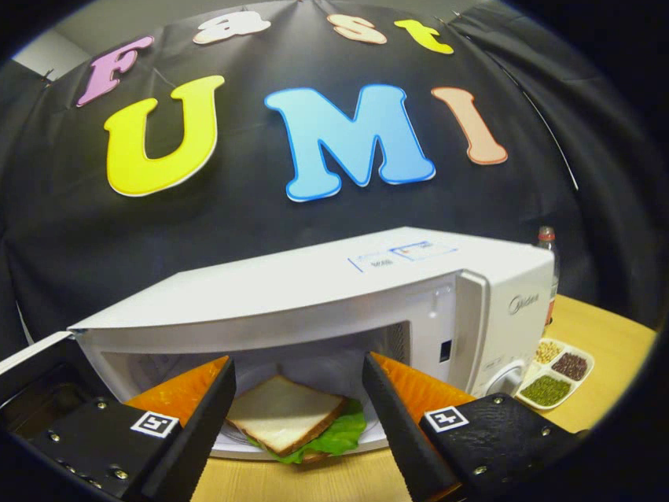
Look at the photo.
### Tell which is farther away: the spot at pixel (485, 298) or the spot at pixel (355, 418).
the spot at pixel (355, 418)

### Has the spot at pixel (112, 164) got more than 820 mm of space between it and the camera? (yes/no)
no

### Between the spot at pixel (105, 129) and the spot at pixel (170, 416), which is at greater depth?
the spot at pixel (105, 129)

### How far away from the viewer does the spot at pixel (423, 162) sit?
536 mm

